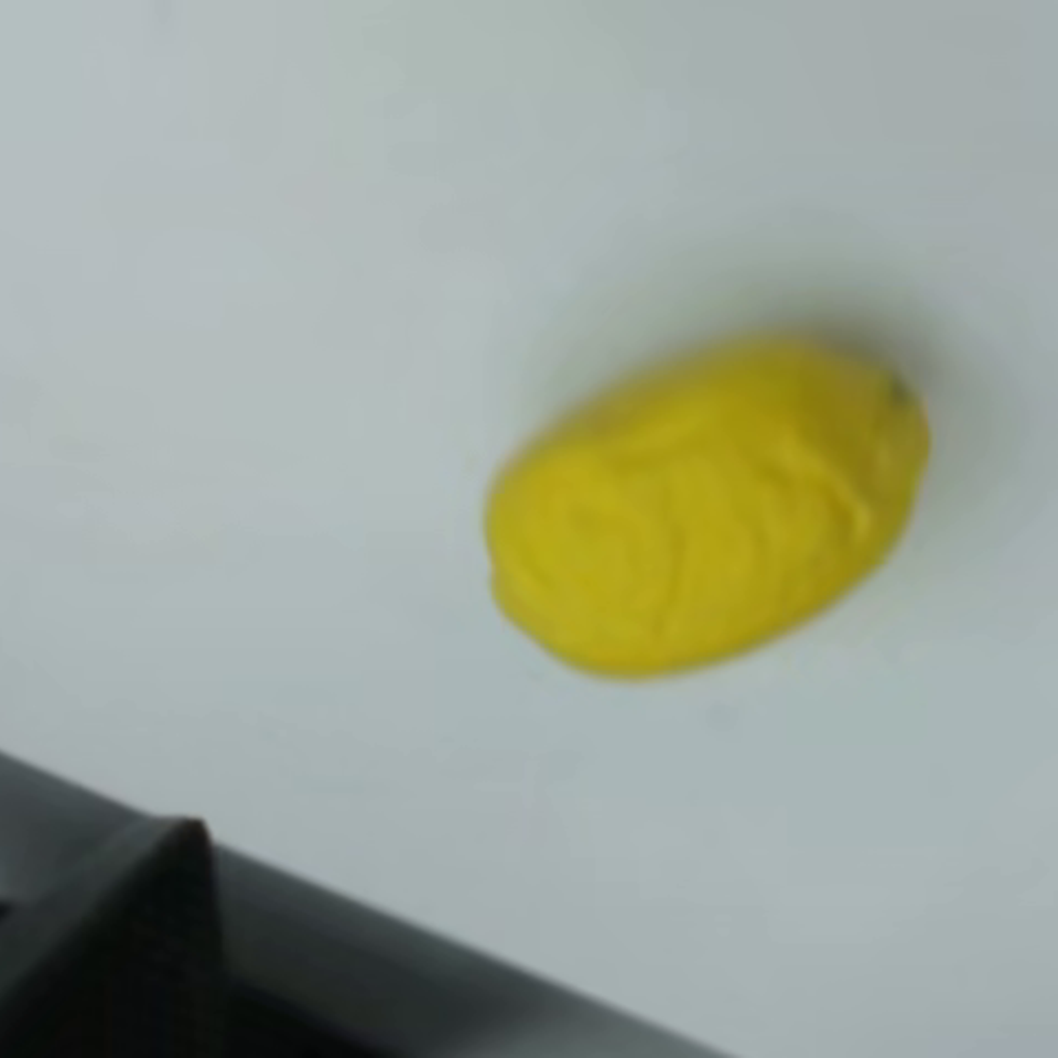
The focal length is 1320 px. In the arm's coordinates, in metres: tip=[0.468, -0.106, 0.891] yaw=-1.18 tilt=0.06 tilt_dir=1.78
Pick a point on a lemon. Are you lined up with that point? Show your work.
Lemon: pixel (706, 508)
Where the gripper would land: (706, 494)
Offset right in the image ~ 0.000 m
Offset up in the image ~ -0.002 m
Image right, in the arm's axes = (cos(yaw), sin(yaw)) = (cos(-1.18), sin(-1.18)) = (0.381, -0.925)
Image up, in the arm's axes = (-sin(yaw), cos(yaw)) = (0.925, 0.381)
Move = offset right * image right + offset up * image up = 0.000 * (0.381, -0.925) + (-0.002) * (0.925, 0.381) = (-0.002, -0.001) m
New position = tip + move = (0.468, -0.106) + (-0.002, -0.001) = (0.466, -0.107) m
Distance to move = sqrt((-0.002)**2 + (-0.001)**2) = 0.002 m
Lined up (within 0.02 m)? 0.002 < 0.02, so yes
